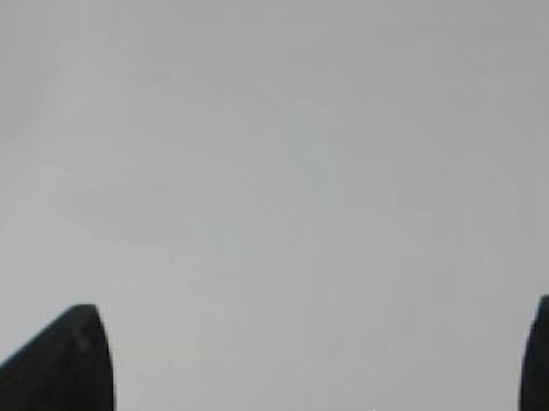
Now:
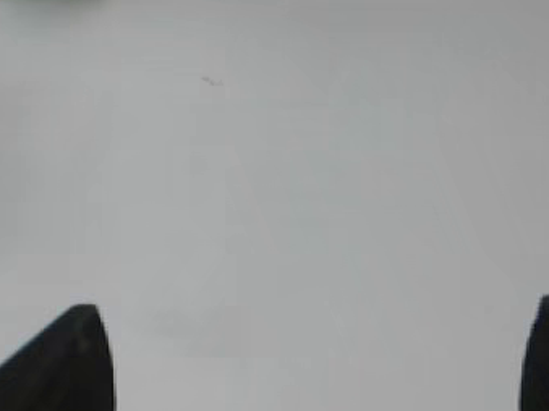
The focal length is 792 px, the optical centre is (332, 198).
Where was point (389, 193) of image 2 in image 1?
[318, 62]
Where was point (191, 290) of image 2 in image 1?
[110, 168]
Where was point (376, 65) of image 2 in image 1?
out of view
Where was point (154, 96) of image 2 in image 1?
out of view
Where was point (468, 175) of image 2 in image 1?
[401, 42]
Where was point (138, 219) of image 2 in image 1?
[50, 93]
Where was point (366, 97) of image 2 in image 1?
out of view
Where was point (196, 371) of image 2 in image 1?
[118, 251]
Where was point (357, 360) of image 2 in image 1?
[284, 235]
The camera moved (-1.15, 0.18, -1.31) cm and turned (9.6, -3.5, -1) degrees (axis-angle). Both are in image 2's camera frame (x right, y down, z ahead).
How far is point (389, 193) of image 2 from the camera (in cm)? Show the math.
In image 1: (318, 62)
Lens distortion: small
With the camera's turn undone = (318, 62) rotated by (-9.6, 3.5, 1) degrees = (368, 196)
Shift in x = 368 - 389 = -21 px
Pixels from centre = 368 - 332 = 36 px
Depth = (focal length × move right - pixels from centre × move ahead) / shift = (792 × (-1.15) - 36 × (-1.31)) / (-21) = (-910.8 - (-47.16)) / (-21) = -863.64 / (-21) = 41.1 cm
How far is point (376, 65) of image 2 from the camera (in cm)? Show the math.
In image 1: out of view, so can't triangulate
Estimated depth ≈ 46.7 cm
